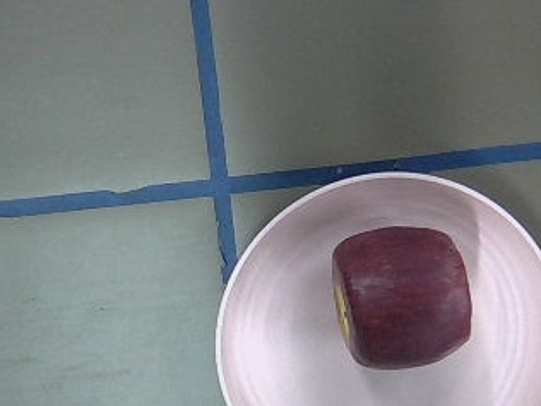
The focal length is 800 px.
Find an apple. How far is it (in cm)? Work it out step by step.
Position in the image: (398, 276)
Endpoints: (392, 227), (412, 365)
Size in the image = sqrt((412 - 392)**2 + (365 - 227)**2) = 139 px
Physical size ~ 7.2 cm
Depth = focal length * physical size / size in the image = 800 * 7.2 / 139 = 41.4 cm
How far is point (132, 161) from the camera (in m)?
0.458
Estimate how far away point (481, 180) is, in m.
0.464
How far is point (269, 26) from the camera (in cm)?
44.3
